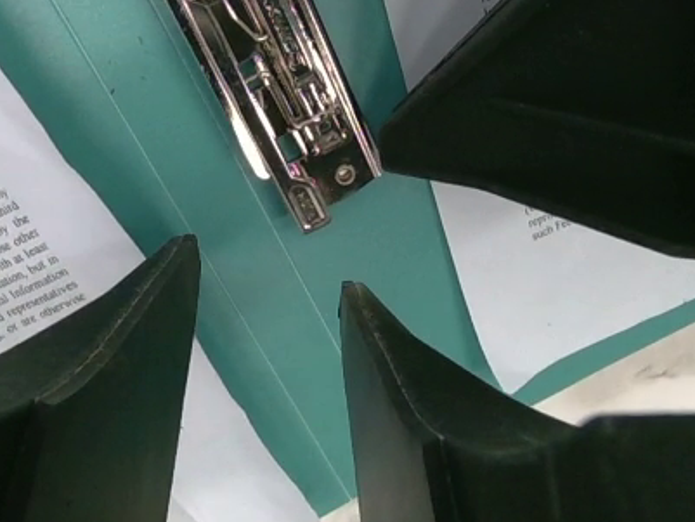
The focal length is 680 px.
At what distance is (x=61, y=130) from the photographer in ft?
0.539

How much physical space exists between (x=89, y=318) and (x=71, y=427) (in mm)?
37

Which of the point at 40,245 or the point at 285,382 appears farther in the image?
the point at 285,382

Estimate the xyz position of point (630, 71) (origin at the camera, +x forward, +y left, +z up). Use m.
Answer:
(0.130, -0.053, 0.036)

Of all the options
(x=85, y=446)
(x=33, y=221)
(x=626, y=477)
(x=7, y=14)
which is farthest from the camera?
(x=33, y=221)

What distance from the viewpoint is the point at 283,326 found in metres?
0.205

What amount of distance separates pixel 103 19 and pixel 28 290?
7.5 cm

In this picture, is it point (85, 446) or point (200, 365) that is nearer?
point (85, 446)

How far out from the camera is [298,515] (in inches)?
9.33

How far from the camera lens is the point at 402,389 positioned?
89 mm

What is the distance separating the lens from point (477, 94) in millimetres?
150

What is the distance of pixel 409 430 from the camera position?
7.6 centimetres

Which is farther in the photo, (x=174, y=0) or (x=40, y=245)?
(x=40, y=245)

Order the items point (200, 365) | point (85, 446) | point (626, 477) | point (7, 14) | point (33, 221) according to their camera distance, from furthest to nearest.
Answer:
point (200, 365) → point (33, 221) → point (7, 14) → point (85, 446) → point (626, 477)

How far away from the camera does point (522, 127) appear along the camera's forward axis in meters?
0.150

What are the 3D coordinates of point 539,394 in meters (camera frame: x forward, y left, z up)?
(0.244, -0.066, -0.046)

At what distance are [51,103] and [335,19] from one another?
0.075 metres

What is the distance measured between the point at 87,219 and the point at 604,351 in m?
0.175

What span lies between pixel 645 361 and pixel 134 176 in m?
0.186

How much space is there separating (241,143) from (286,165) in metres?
0.013

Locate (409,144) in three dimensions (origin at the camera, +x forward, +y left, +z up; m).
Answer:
(0.168, -0.015, 0.029)

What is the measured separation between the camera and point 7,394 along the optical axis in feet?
0.253

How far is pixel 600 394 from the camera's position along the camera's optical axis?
251mm
